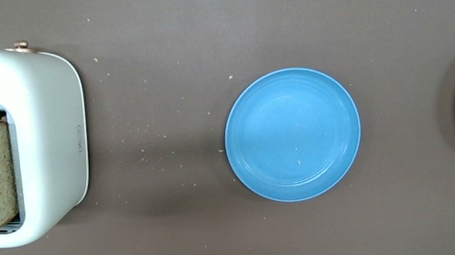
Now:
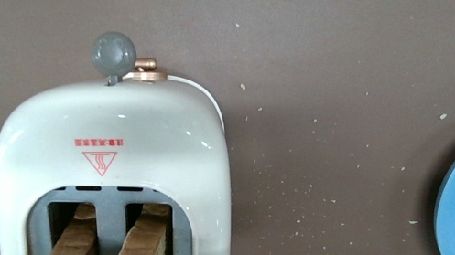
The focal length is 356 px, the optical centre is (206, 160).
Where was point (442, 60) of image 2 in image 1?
[225, 40]
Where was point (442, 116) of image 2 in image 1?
[230, 77]
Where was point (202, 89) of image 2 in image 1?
[65, 61]
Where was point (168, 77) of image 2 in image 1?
[40, 52]
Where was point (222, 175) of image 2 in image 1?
[31, 95]
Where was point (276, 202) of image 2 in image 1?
[126, 137]
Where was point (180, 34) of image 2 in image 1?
[52, 26]
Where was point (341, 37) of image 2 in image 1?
[156, 26]
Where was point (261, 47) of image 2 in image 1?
[105, 34]
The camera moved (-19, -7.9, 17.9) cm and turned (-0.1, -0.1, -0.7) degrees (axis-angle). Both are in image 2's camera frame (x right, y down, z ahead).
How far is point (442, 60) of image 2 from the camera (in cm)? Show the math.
Same point in image 1: (225, 40)
Lens distortion: small
Without the rotation = (225, 40) rotated by (0.1, 0.1, 0.7) degrees = (227, 40)
Shift in x = 227 − 442 = -215 px
Pixels from centre = 227 − 206 = 21 px
Depth = (focal length × move right − pixels from centre × move ahead) ÷ shift = (356 × (-19) − 21 × 17.9) ÷ (-215) = (-6764 − 375.9) ÷ (-215) = -7139.9 ÷ (-215) = 33.2 cm
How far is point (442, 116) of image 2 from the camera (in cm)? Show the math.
Same point in image 1: (230, 77)
Lens distortion: small
Without the rotation = (230, 77) rotated by (0.1, 0.1, 0.7) degrees = (232, 77)
Shift in x = 232 − 442 = -210 px
Pixels from centre = 232 − 206 = 26 px
Depth = (focal length × move right − pixels from centre × move ahead) ÷ shift = (356 × (-19) − 26 × 17.9) ÷ (-210) = (-6764 − 465.4) ÷ (-210) = -7229.4 ÷ (-210) = 34.4 cm
